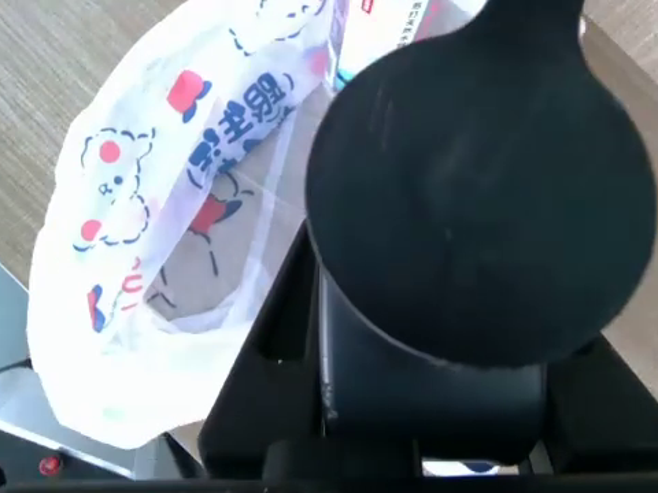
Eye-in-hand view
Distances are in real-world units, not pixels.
1. The spot at pixel <310, 92> is how far from the spot at pixel <222, 26>? No need to be exact.
8 centimetres
2. From the camera, how far is the spot at pixel <310, 92>? No need to be exact.
34 centimetres
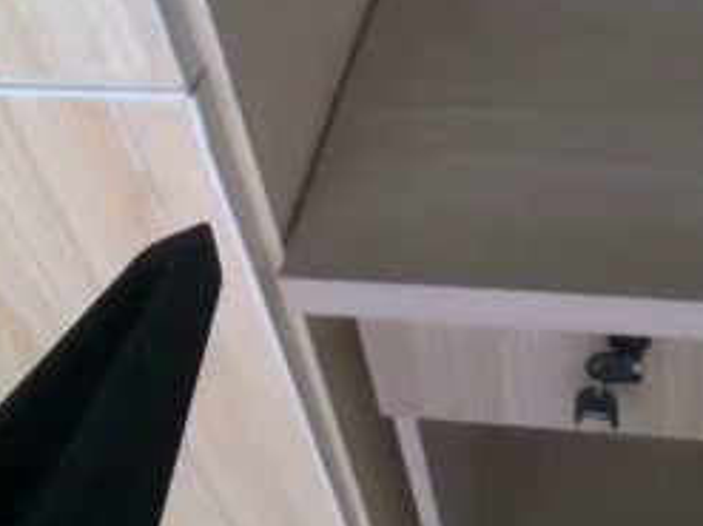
3. The spot at pixel <508, 433> is how far from the spot at pixel <277, 476>? No need to be exact.
45 centimetres
4. From the camera, how far is the spot at pixel <593, 524>? No need to be exact.
91 centimetres
